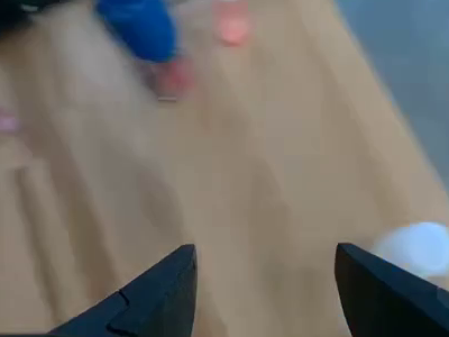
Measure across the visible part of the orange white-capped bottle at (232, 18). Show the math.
Actual span: about 3.0 cm
Opposite edges: (215, 20), (249, 18)
Span in pixels = sqrt((249 - 215)^2 + (20 - 18)^2) = 34 px
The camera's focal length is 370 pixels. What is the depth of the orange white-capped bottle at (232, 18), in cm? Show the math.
Depth = focal length * actual span / span in pixels = 370 * 3.0 / 34 = 32.6 cm
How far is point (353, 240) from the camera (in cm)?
27.3
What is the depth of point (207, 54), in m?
0.315
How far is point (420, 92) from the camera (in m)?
1.369
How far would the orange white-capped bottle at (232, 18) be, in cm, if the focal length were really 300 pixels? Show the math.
Depth = focal length * actual span / span in pixels = 300 * 3.0 / 34 = 26.5 cm
